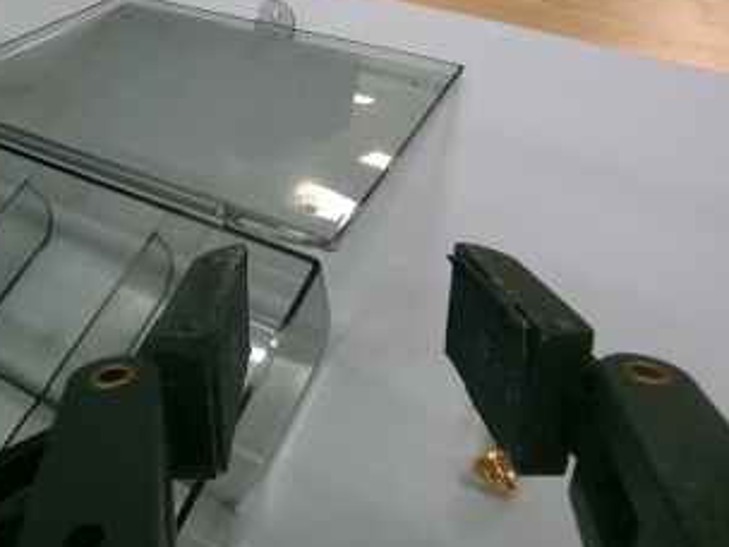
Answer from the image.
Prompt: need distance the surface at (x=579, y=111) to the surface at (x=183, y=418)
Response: Straight line: 19.8 centimeters.

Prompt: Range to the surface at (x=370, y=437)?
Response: Somewhere near 15.5 centimeters.

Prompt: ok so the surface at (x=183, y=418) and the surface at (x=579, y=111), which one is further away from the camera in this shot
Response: The farther one is the surface at (x=579, y=111).

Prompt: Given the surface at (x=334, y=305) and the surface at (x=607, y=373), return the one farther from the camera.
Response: Probably the surface at (x=334, y=305).

